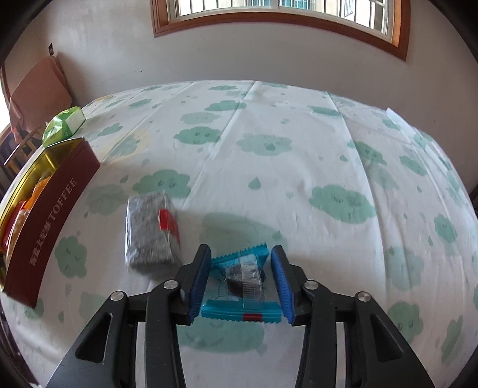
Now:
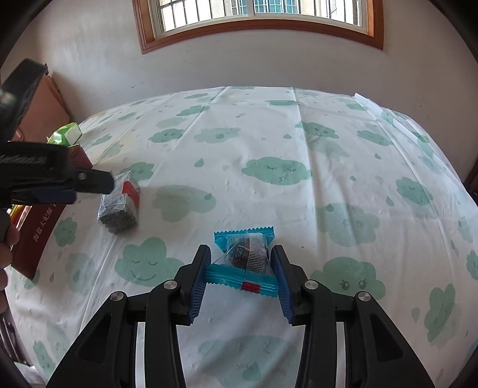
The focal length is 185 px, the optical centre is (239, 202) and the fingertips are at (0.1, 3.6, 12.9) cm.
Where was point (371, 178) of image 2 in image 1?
[417, 215]
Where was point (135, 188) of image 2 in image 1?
[173, 215]
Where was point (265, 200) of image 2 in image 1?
[338, 243]
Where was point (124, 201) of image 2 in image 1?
[167, 243]
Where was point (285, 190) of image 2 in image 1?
[355, 231]
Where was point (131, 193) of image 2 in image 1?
[173, 228]
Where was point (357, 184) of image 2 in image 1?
[409, 223]
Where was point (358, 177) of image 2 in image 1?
[409, 214]
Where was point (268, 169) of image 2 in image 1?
[335, 201]
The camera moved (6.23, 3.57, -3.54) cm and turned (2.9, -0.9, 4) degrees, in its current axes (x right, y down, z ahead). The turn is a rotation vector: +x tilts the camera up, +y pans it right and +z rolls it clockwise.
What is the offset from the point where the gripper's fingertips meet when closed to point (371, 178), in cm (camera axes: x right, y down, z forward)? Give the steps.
Same point in image 1: (417, 215)
Lens distortion: too large to triangulate
Depth by eye: about 17.1 cm
Right of the camera: about 15.0 cm
Down from the camera: about -2.8 cm
Offset = (right, down, depth) - fingertips = (15.0, -2.8, 17.1) - (0.1, 3.6, 12.9) = (14.9, -6.4, 4.2) cm
Would the fingertips close on that exact spot? no
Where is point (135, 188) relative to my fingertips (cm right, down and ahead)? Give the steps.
Same point in image 1: (173, 215)
Lens distortion: too large to triangulate
Depth by eye: about 17.0 cm
Right of the camera: about -10.9 cm
Down from the camera: about -1.5 cm
Offset = (right, down, depth) - fingertips = (-10.9, -1.5, 17.0) - (0.1, 3.6, 12.9) = (-11.0, -5.1, 4.1) cm
Would the fingertips close on that exact spot? no
